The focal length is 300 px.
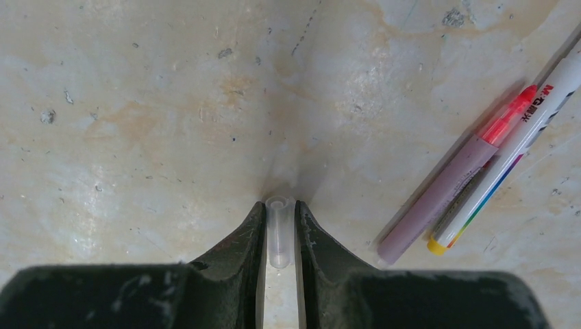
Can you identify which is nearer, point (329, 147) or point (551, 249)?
point (329, 147)

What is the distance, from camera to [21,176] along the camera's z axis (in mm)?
145

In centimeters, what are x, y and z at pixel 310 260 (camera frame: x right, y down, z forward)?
(0.5, 2.5, 7.8)

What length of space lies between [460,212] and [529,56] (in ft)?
0.231

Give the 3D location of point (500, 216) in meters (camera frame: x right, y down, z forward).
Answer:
(0.107, 0.025, 0.150)

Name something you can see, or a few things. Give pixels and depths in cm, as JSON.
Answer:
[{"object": "white pen", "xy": [527, 131], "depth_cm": 11.7}, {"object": "pale cap", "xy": [279, 234], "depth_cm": 15.2}, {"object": "pinkish pen", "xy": [452, 186], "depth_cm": 13.0}]

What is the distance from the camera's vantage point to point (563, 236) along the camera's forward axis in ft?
0.510

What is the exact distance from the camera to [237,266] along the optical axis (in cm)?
7.1

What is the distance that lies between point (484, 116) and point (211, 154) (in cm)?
12.0

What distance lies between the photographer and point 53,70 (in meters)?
0.119

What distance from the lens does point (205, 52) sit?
4.51 inches

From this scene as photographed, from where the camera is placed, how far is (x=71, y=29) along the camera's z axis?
111 mm

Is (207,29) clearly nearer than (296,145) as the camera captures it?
Yes

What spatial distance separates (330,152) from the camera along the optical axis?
13.4 centimetres

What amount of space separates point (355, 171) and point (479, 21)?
0.074 meters

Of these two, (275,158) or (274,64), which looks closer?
(274,64)

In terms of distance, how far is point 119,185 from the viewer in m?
0.146
